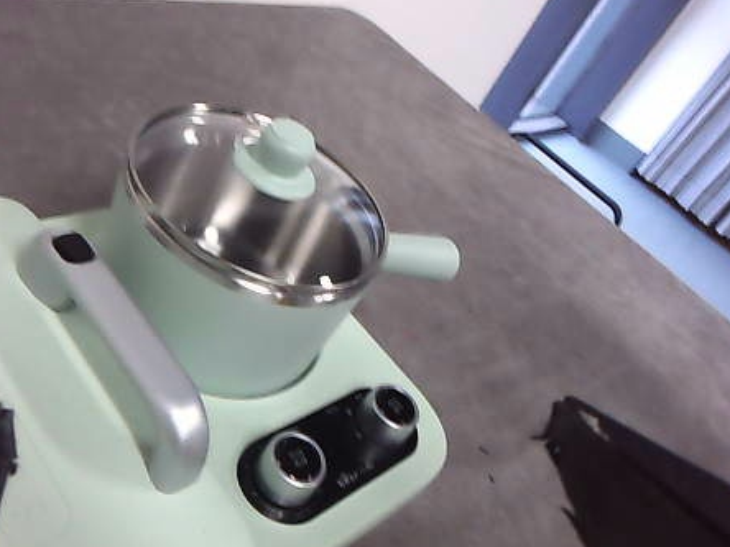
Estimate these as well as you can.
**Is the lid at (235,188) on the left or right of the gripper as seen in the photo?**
To center on the lid at (235,188), the arm must translate left.

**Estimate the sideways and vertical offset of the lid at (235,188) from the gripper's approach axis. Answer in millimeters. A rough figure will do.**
In the gripper's frame, pointing the fingers straight at the lid at (235,188) calls for a shift of 27mm left and 40mm down.

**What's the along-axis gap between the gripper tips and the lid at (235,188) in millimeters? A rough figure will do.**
Along where the gripper points, the separation between its tips and the lid at (235,188) is 280mm.

